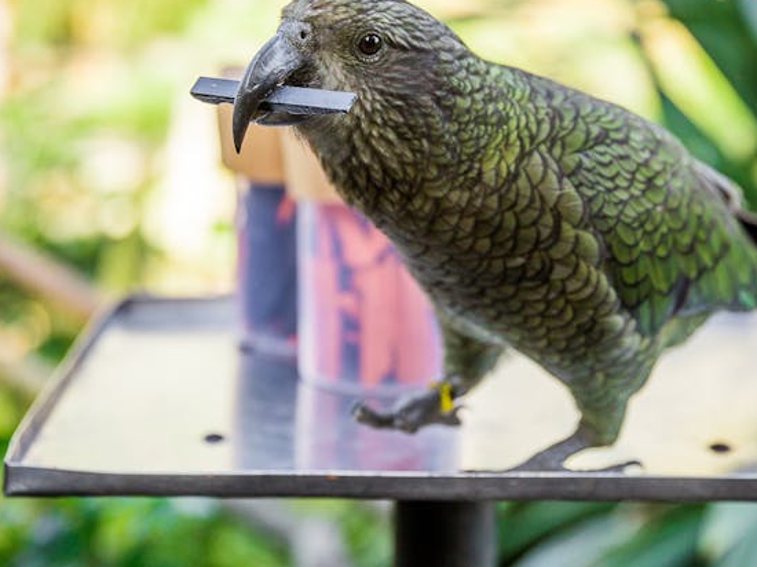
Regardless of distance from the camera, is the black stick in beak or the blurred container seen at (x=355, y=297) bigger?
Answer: the blurred container
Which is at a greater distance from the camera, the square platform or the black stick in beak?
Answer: the square platform
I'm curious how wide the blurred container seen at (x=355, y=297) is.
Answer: 0.061 m
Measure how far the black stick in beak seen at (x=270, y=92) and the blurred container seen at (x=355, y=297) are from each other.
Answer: 0.240 m
